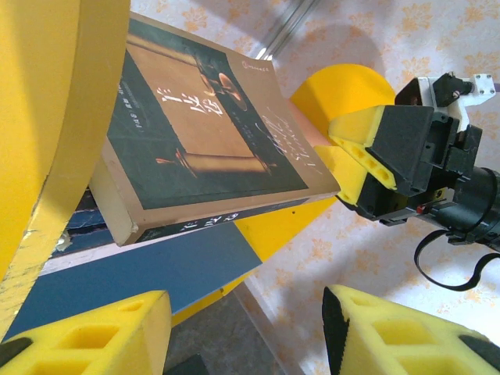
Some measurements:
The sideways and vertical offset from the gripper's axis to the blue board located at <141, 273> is 0.157 m left and 0.231 m down.
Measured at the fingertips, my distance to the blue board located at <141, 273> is 0.390 m.
